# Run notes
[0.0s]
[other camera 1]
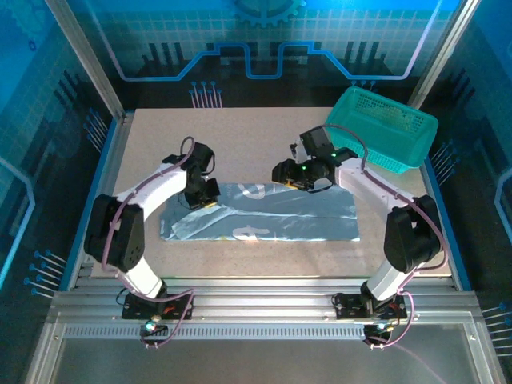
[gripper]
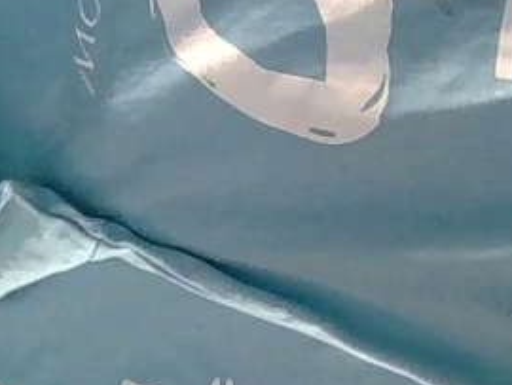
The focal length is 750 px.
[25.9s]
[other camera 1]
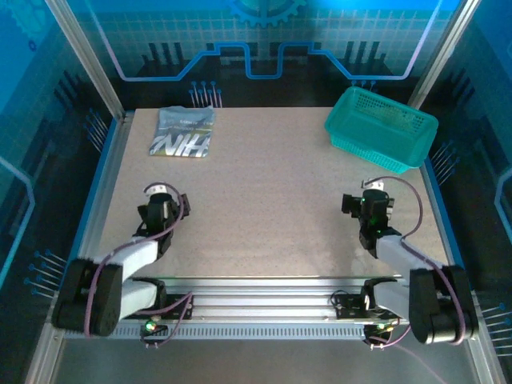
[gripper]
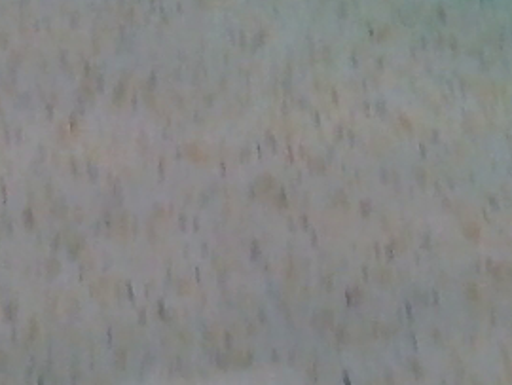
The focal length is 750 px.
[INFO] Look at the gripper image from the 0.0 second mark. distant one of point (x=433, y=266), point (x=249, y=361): point (x=249, y=361)
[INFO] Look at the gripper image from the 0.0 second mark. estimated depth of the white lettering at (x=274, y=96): 23.7 cm
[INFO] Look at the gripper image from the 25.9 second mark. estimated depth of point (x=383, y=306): 18.5 cm
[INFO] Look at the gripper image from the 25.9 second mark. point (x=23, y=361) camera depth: 16.4 cm
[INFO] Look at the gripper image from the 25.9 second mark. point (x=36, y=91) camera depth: 20.0 cm
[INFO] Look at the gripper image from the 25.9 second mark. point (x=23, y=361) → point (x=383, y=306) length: 8.6 cm
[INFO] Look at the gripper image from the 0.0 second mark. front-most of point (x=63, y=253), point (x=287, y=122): point (x=287, y=122)
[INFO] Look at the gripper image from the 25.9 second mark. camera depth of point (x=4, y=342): 16.5 cm
